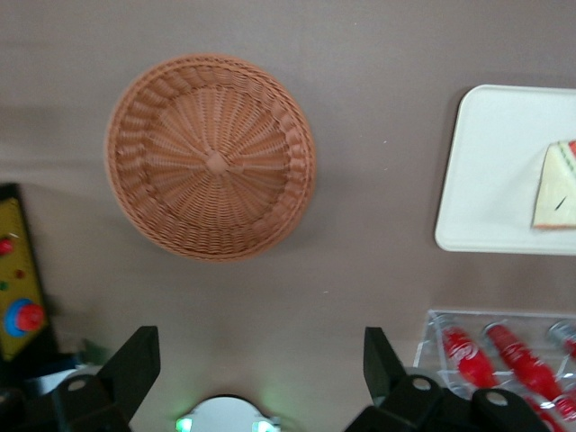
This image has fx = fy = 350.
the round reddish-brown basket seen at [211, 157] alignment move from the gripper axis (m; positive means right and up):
[-0.11, 0.09]
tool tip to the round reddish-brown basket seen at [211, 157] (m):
0.41
